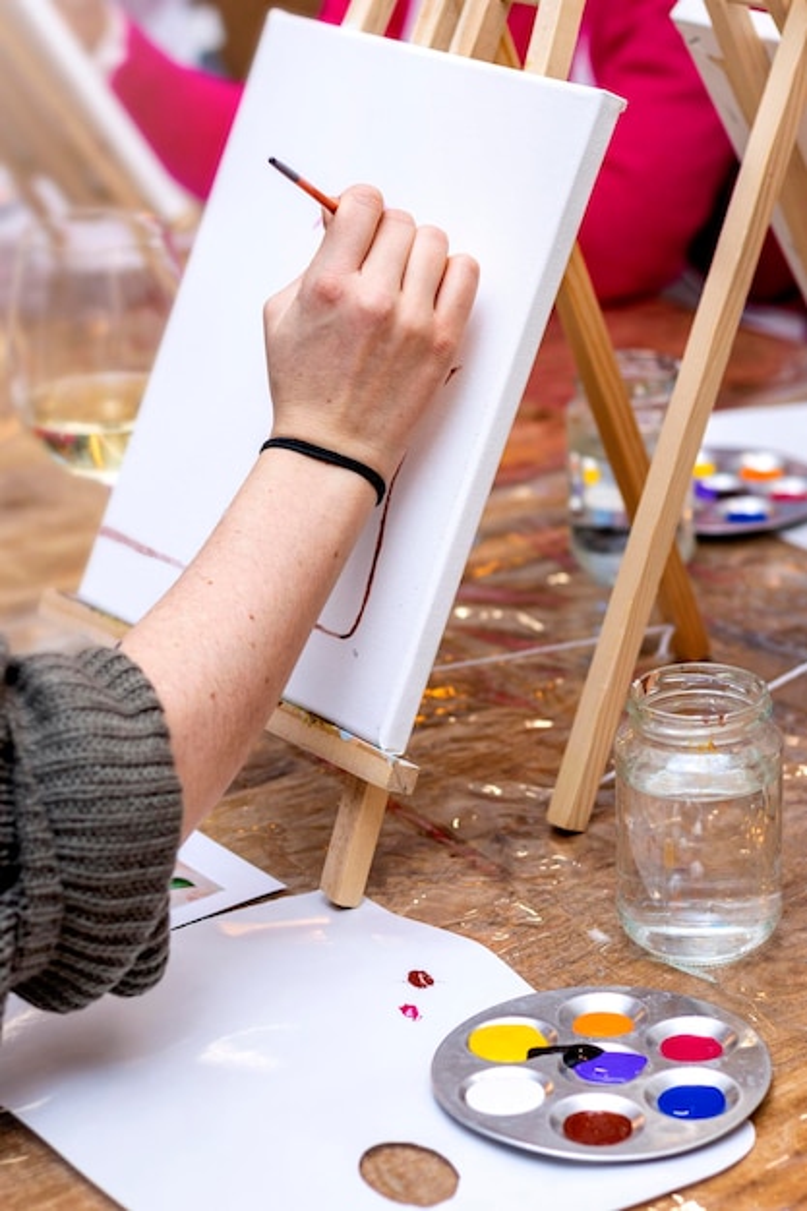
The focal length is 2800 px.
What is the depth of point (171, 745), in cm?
126.2
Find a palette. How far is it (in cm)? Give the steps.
Location: (602, 1072)
Opposite edges: (432, 1072), (769, 1072)
Apparent span = 769 - 432 = 337 px
Real span: about 15.3 cm
Depth = focal length * real span / apparent span = 2800 * 15.3 / 337 = 127.1 cm
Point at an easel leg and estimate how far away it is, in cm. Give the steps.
Location: (624, 438)
Opposite edges: (569, 260), (697, 658)
Apparent span = sqrt((697 - 569)^2 + (658 - 260)^2) = 418 px
Real span: about 24.7 cm
Depth = focal length * real span / apparent span = 2800 * 24.7 / 418 = 165.5 cm
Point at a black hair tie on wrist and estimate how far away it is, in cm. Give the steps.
Location: (331, 461)
Opposite edges: (269, 438), (386, 484)
Apparent span = sqrt((386 - 269)^2 + (484 - 438)^2) = 126 px
Real span: about 6.2 cm
Depth = focal length * real span / apparent span = 2800 * 6.2 / 126 = 137.8 cm
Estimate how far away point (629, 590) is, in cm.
150.4
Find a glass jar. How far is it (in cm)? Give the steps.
Location: (699, 815)
Opposite edges: (699, 664), (699, 966)
Apparent span = 966 - 664 = 302 px
Real span: about 14.8 cm
Depth = focal length * real span / apparent span = 2800 * 14.8 / 302 = 137.2 cm
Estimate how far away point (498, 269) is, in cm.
141.8
